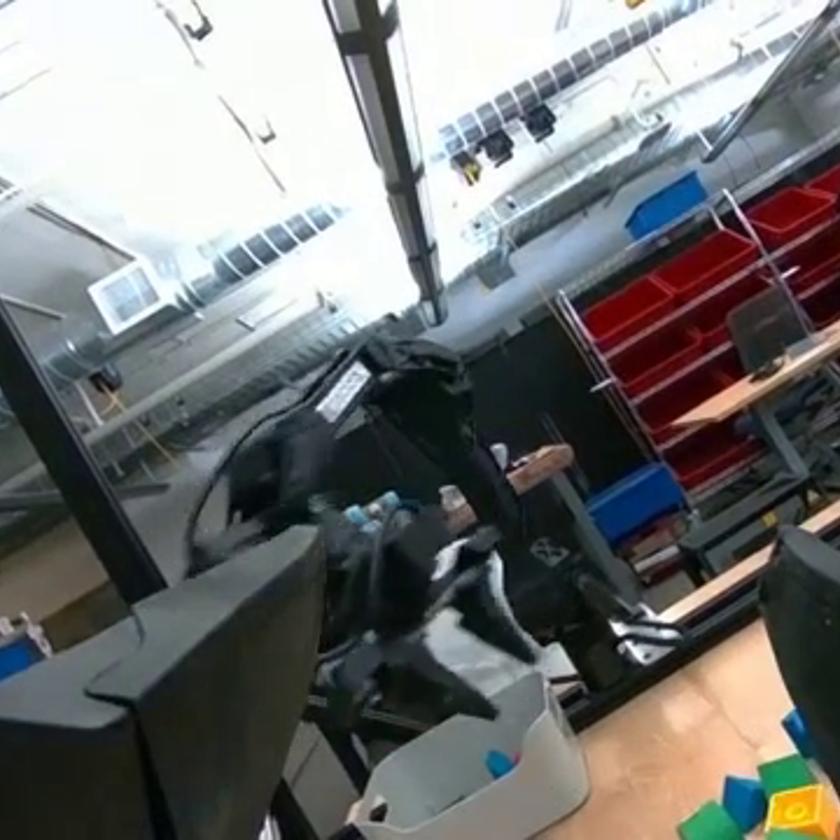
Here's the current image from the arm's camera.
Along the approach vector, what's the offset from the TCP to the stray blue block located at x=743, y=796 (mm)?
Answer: Approximately 258 mm
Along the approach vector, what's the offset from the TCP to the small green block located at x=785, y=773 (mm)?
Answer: Approximately 265 mm
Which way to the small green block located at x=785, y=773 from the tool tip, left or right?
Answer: Right
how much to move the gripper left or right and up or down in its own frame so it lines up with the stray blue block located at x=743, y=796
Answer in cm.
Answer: Right: 15.2 cm / down: 32.5 cm
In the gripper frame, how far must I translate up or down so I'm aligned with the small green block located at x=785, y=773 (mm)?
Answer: Down: 313 mm
